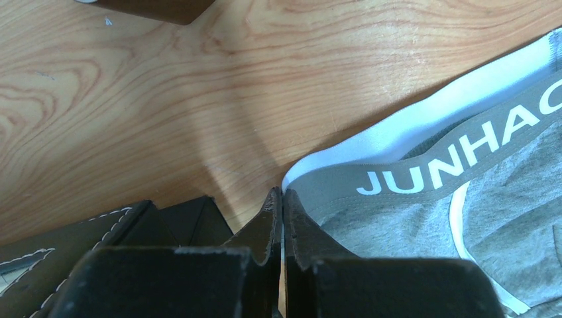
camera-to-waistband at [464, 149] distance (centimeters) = 14.5
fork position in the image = Not in view
